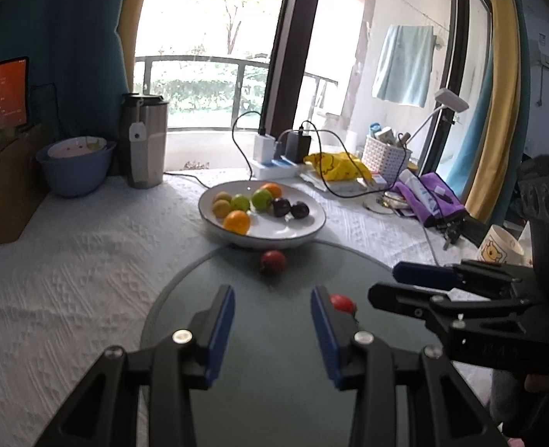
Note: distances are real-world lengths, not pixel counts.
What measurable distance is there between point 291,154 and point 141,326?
17.80 inches

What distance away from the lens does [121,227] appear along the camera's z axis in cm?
27.3

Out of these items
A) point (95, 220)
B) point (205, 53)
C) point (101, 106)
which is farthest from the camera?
point (205, 53)

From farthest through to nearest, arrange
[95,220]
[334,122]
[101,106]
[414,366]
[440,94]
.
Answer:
[334,122] → [440,94] → [101,106] → [95,220] → [414,366]

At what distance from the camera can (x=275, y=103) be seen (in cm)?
52.4

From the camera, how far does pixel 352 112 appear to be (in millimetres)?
2074

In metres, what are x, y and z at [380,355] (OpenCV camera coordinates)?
(0.035, 0.043, 0.064)

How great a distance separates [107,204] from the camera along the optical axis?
31.2cm

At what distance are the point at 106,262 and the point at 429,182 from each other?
69.4 cm

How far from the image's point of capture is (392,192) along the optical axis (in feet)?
1.618

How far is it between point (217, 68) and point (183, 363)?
2011 mm

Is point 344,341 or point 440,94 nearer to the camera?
point 344,341

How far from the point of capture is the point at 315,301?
0.106 m

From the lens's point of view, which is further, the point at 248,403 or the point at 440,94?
the point at 440,94

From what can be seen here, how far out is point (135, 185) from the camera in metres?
0.365

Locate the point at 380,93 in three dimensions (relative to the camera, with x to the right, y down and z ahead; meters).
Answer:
(0.796, -0.978, 1.457)

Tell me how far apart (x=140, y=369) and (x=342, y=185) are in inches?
18.68

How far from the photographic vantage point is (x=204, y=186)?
41.1 cm

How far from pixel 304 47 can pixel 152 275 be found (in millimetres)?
576

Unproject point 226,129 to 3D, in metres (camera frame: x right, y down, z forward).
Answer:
(-0.401, -0.795, 1.860)

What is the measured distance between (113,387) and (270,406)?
130 mm

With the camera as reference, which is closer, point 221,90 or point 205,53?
point 205,53

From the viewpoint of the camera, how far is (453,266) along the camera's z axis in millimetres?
143
